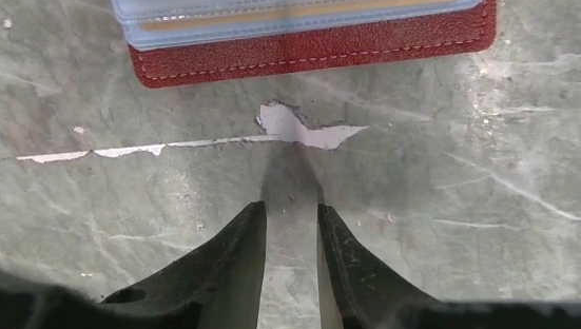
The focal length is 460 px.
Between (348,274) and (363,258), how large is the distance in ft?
0.034

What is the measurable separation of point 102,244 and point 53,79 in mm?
61

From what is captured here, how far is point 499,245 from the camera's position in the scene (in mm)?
158

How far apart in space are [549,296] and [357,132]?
3.89 inches

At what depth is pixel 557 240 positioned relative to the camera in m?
0.155

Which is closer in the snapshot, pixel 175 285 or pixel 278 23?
pixel 175 285

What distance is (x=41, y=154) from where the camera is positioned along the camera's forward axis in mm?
155

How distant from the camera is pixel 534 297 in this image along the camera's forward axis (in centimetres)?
16.6

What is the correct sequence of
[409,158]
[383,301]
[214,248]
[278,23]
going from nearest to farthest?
1. [383,301]
2. [214,248]
3. [278,23]
4. [409,158]

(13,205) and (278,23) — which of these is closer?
(278,23)

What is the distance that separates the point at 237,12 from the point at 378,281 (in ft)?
0.263

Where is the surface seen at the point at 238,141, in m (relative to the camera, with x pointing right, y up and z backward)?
(-0.016, 0.007, -0.148)

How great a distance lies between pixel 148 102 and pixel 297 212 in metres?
0.061

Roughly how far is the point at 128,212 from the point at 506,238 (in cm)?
13.3

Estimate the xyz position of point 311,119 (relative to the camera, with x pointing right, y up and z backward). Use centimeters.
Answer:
(0.7, 1.4, -14.3)

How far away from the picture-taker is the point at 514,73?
0.132 meters

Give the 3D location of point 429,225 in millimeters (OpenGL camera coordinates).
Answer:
(48, -21, -156)

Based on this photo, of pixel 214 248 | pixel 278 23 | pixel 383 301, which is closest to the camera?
pixel 383 301

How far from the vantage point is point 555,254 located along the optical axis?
0.158m

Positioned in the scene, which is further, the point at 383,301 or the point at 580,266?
the point at 580,266

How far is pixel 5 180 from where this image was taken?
0.525ft

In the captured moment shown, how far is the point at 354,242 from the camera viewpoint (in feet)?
0.352

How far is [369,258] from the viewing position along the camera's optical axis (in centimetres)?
9.7
